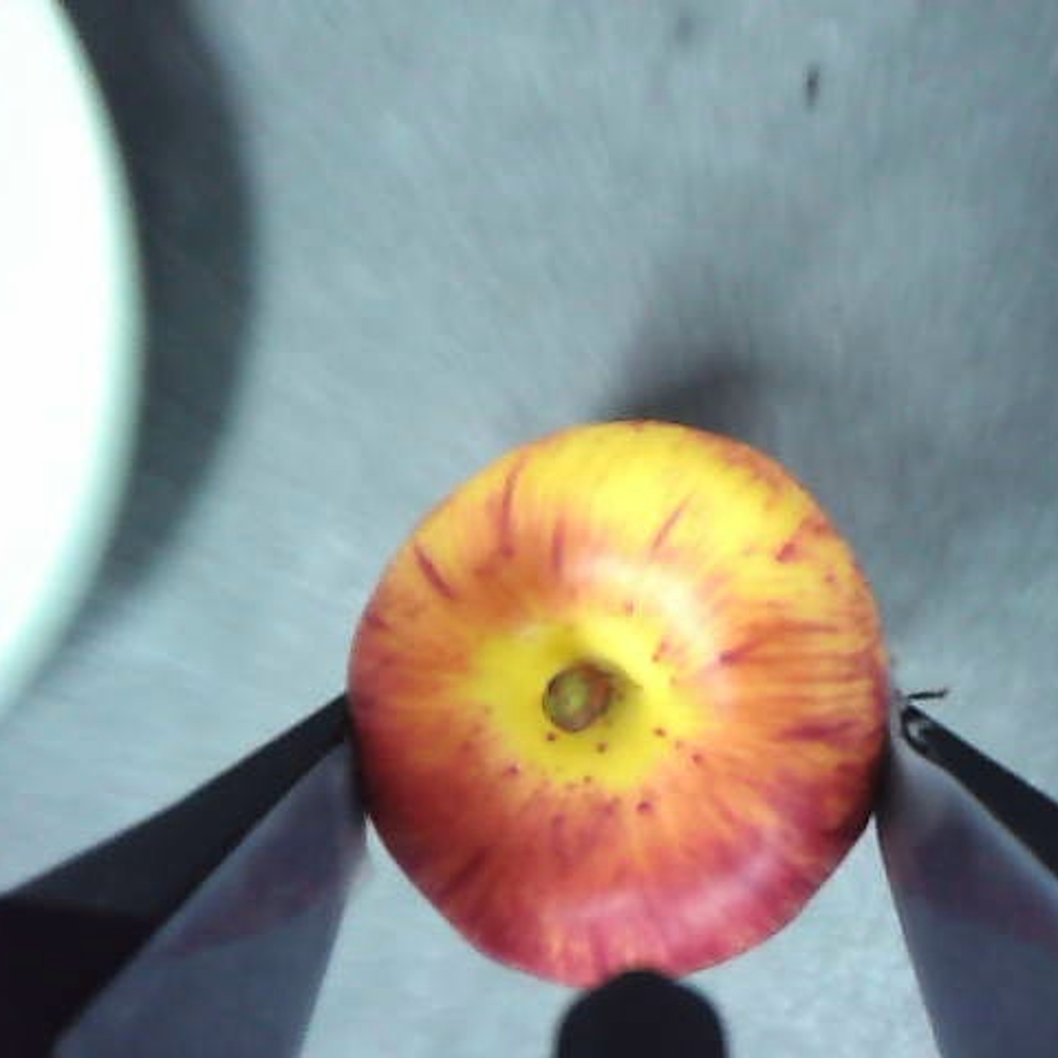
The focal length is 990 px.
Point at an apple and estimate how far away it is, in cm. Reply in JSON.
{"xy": [620, 684], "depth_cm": 11.0}
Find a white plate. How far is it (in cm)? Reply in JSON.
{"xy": [18, 241], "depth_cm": 18.2}
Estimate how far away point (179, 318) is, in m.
0.189
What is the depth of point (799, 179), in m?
0.180
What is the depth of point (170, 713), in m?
0.198
